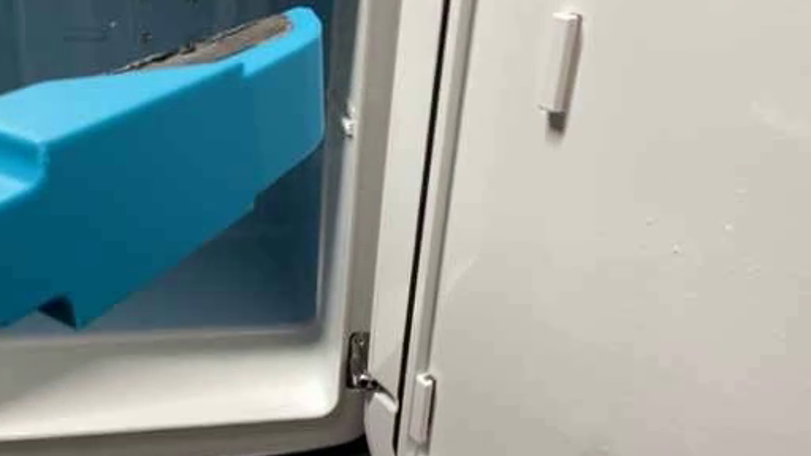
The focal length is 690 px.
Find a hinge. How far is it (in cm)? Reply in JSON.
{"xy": [360, 377], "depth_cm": 35.7}
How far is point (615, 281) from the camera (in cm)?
23.3
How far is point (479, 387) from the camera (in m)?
0.296
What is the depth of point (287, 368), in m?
0.409
